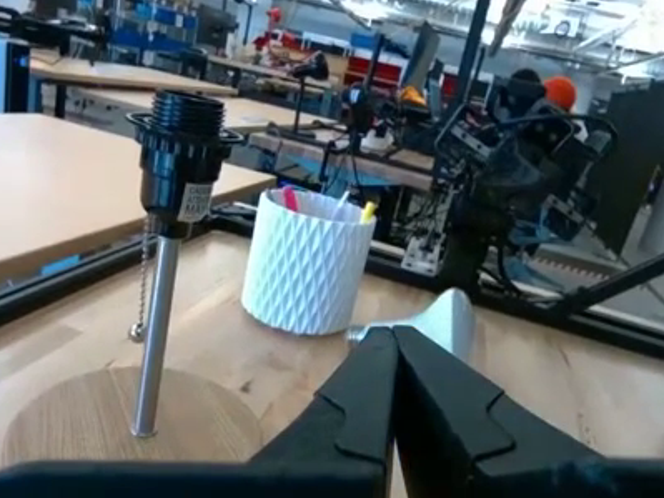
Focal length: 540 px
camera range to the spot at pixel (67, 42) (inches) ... 142.9
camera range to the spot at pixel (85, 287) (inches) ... 21.1
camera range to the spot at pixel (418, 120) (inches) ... 104.0
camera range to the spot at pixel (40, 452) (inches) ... 11.0
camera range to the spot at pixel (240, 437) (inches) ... 12.8
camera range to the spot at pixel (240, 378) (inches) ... 17.4
